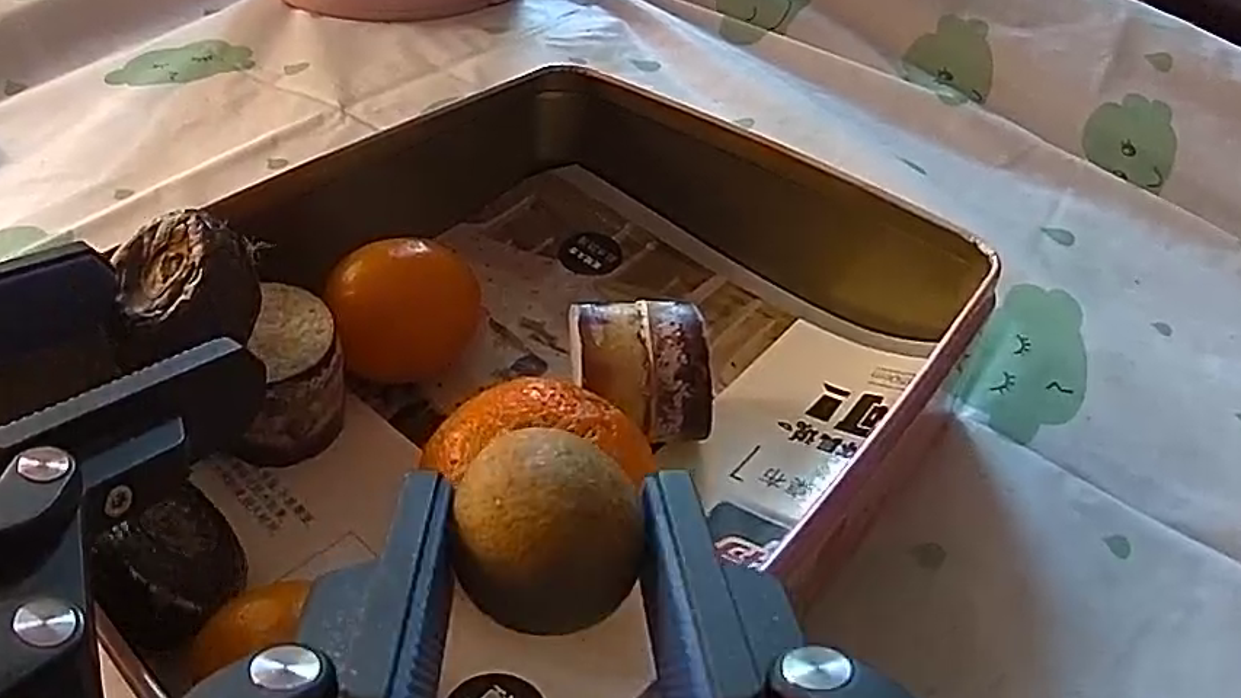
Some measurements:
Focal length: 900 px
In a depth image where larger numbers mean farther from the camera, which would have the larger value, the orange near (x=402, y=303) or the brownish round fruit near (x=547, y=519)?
the orange
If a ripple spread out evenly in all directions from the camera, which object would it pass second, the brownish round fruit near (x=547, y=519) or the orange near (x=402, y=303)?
the orange
